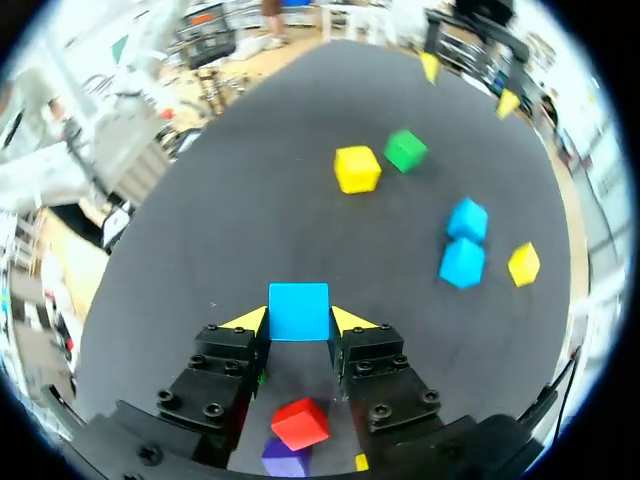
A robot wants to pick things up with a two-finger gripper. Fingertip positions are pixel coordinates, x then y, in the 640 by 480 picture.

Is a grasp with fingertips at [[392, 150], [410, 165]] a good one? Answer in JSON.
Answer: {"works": false, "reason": "too_narrow"}

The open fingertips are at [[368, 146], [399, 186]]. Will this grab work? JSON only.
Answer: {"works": false, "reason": "misses"}

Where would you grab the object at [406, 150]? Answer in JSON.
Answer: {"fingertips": [[376, 157], [429, 155]]}

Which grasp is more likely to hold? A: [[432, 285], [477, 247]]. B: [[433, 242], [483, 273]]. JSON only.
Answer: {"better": "B", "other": "blocked"}

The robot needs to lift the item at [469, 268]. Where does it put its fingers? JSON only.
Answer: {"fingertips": [[432, 234], [478, 295]]}

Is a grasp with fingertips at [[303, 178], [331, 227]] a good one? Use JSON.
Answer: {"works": false, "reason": "misses"}

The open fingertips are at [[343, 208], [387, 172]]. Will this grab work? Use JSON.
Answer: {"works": false, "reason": "slips"}

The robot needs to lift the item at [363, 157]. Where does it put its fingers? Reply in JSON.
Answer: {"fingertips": [[311, 173], [394, 175]]}

